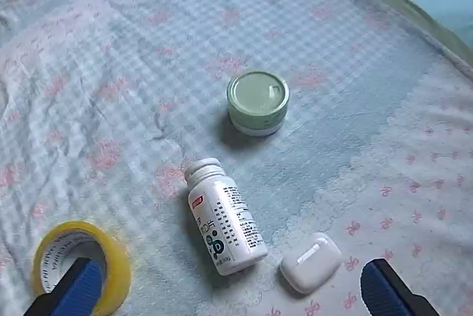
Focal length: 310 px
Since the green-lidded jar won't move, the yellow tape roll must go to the right in the image to meet it.
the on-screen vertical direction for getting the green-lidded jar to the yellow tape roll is down
